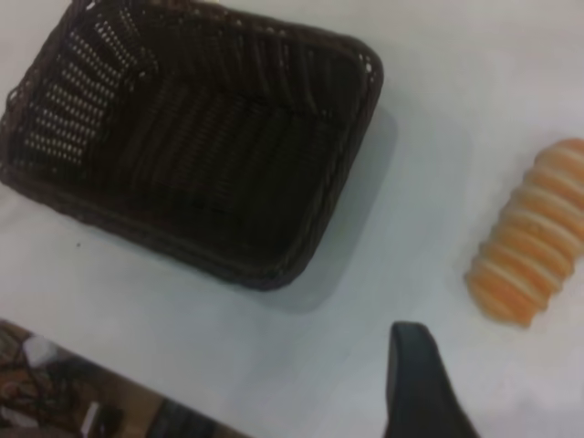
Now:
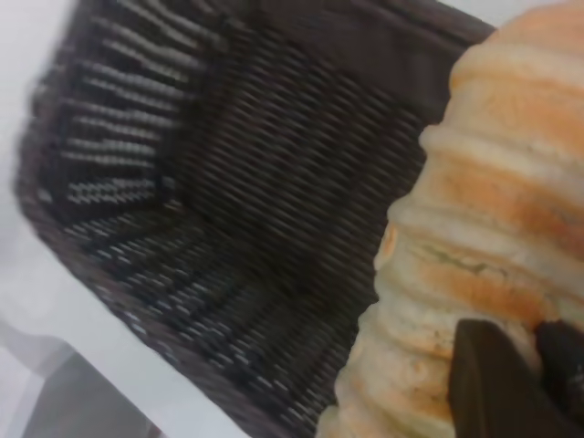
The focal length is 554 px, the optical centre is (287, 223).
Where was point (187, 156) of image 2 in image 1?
[112, 160]
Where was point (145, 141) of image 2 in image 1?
[81, 146]
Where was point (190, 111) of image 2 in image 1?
[113, 131]
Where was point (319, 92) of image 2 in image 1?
[203, 107]
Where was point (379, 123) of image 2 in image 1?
[242, 119]
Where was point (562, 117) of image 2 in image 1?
out of view
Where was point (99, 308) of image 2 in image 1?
[37, 283]
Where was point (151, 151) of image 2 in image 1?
[85, 156]
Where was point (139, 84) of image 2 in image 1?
[80, 105]
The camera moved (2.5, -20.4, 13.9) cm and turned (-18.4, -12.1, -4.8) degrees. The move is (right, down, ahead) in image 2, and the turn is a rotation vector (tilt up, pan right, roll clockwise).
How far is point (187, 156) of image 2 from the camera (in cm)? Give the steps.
In image 1: (112, 160)
Lens distortion: small
Without the rotation = (112, 160) rotated by (18.4, 12.1, 4.8) degrees = (238, -38)
Parallax in y = -38 − 156 = -194 px
Pixels from centre = -38 − 223 = -261 px
Depth = (focal length × move down − pixels from centre × move ahead) ÷ parallax = (554 × (-20.4) − (-261) × 13.9) ÷ (-194) = (-11301.6 − (-3627.9)) ÷ (-194) = -7673.7 ÷ (-194) = 39.6 cm
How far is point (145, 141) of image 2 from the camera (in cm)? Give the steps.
In image 1: (81, 146)
Lens distortion: small
Without the rotation = (81, 146) rotated by (18.4, 12.1, 4.8) degrees = (208, -55)
Parallax in y = -55 − 141 = -196 px
Pixels from centre = -55 − 223 = -278 px
Depth = (focal length × move down − pixels from centre × move ahead) ÷ parallax = (554 × (-20.4) − (-278) × 13.9) ÷ (-196) = (-11301.6 − (-3864.2)) ÷ (-196) = -7437.4 ÷ (-196) = 37.9 cm
